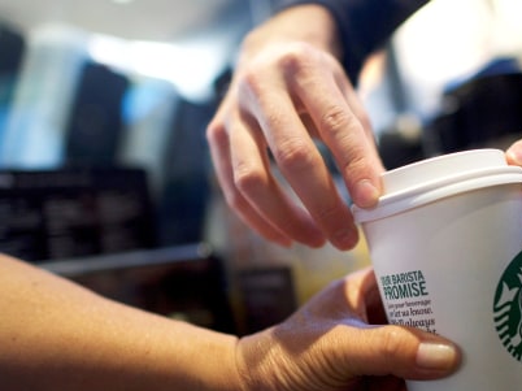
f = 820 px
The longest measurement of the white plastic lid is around 88 millimetres.
